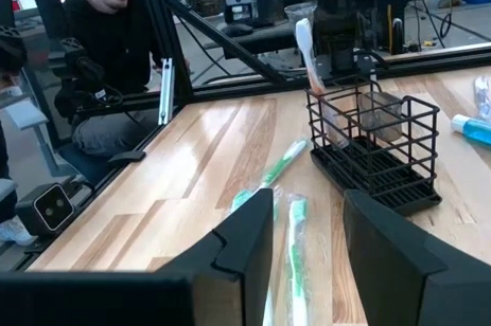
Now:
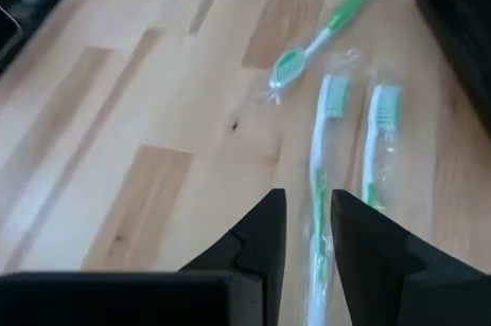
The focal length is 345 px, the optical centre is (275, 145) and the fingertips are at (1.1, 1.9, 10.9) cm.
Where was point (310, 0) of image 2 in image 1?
[255, 172]
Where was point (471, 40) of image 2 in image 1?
[340, 173]
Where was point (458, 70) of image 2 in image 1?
[338, 188]
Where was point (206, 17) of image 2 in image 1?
[193, 189]
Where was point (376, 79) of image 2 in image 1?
[293, 198]
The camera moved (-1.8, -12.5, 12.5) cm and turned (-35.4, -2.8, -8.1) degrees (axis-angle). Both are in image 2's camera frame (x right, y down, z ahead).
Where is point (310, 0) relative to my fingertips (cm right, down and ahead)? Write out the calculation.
Match in image 1: (255, 172)
Lens distortion: small
Without the rotation = (255, 172) rotated by (35.4, 2.8, 8.1) degrees = (284, -63)
Disparity in y = -63 - 0 = -63 px
Pixels from centre = -63 - 145 = -208 px
Depth = (focal length * move down - pixels from centre * move ahead) / disparity = (345 * (-12.5) - (-208) * 12.5) / (-63) = (-4312.5 - (-2600)) / (-63) = -1712.5 / (-63) = 27.2 cm
Right of the camera = (x - centre x) * depth / focal length = (310 - 275) * 27.2 / 345 = 2.8 cm
Down from the camera = (y - centre y) * depth / focal length = (0 - 145) * 27.2 / 345 = -11.4 cm
From the fingertips = (right, down, depth) - fingertips = (2.8, -11.4, 27.2) - (1.1, 1.9, 10.9) = (1.7, -13.3, 16.3) cm
Between the fingers? no
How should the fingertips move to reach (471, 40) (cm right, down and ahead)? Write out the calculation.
Match in image 1: (340, 173)
Lens distortion: small
Without the rotation = (340, 173) rotated by (35.4, 2.8, 8.1) degrees = (381, -48)
Disparity in x = 381 - 471 = -90 px
Pixels from centre = 381 - 275 = 106 px
Depth = (focal length * move right - pixels from centre * move ahead) / disparity = (345 * (-1.8) - 106 * 12.5) / (-90) = (-621 - 1325) / (-90) = -1946 / (-90) = 21.6 cm
Right of the camera = (x - centre x) * depth / focal length = (471 - 275) * 21.6 / 345 = 12.3 cm
Down from the camera = (y - centre y) * depth / focal length = (40 - 145) * 21.6 / 345 = -6.6 cm
From the fingertips = (right, down, depth) - fingertips = (12.3, -6.6, 21.6) - (1.1, 1.9, 10.9) = (11.2, -8.5, 10.7) cm
Between the fingers? no
